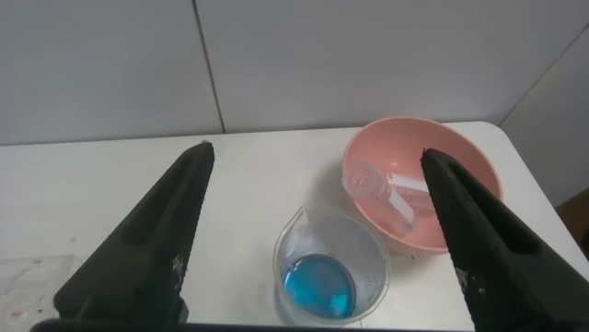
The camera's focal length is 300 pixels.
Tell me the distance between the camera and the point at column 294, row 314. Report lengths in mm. 277 mm.
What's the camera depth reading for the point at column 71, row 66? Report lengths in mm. 300 mm.
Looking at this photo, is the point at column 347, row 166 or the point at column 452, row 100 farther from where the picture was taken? The point at column 452, row 100.
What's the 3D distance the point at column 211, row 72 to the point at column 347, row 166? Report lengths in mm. 179 mm.
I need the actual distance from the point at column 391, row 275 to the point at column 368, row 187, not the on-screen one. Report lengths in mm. 91 mm.
